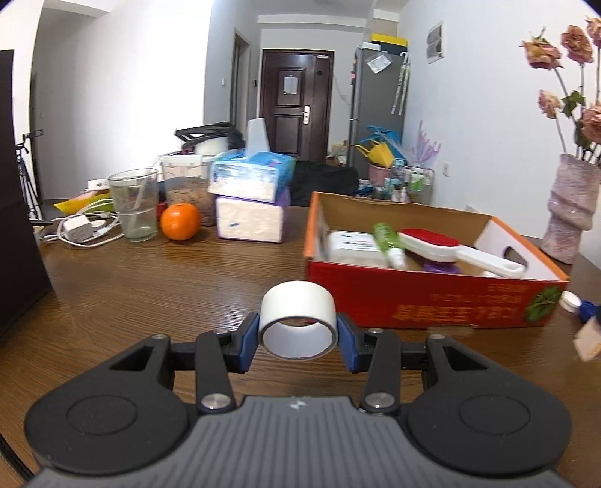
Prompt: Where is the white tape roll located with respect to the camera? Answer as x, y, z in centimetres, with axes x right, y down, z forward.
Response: (0.4, 2.5, 13.7)

